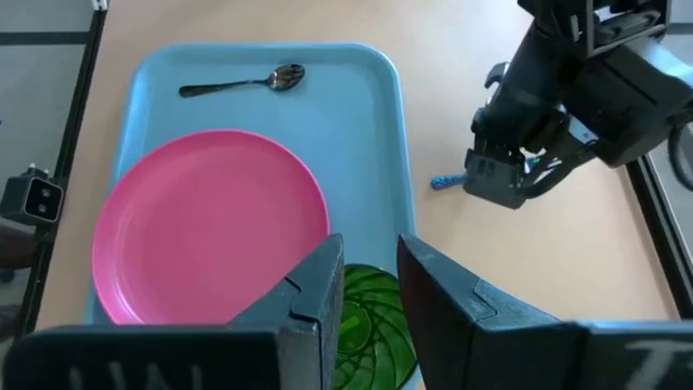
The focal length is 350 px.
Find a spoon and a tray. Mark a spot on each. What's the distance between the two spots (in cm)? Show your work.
Spoon: pixel (287, 75), depth ≈ 48.0 cm
Tray: pixel (336, 118), depth ≈ 47.0 cm
Gap in the image plane ≈ 9.1 cm
Depth gap = 48.0 - 47.0 = 1.0 cm
Total distance = √(gap in the image plane² + depth gap²) = √(9.1² + 1.0²) = 9.2 cm
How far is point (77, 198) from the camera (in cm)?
41.7
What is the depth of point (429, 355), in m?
0.081
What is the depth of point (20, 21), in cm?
51.7
